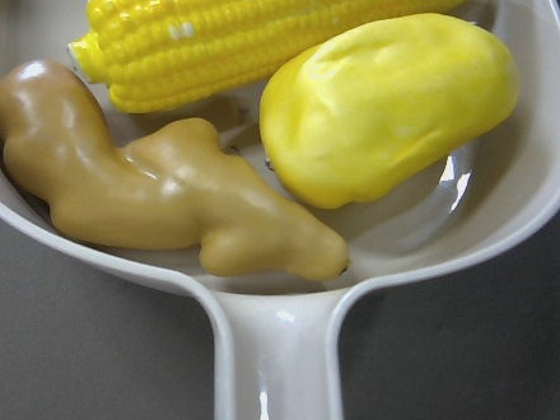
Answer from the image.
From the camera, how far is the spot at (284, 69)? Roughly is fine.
Approximately 21 centimetres.
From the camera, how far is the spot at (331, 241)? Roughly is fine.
Approximately 20 centimetres.
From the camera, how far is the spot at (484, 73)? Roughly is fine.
Approximately 20 centimetres.
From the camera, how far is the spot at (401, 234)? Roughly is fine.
Approximately 24 centimetres.
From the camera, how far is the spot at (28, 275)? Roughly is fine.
Approximately 23 centimetres.
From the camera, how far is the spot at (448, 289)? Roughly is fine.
Approximately 28 centimetres.
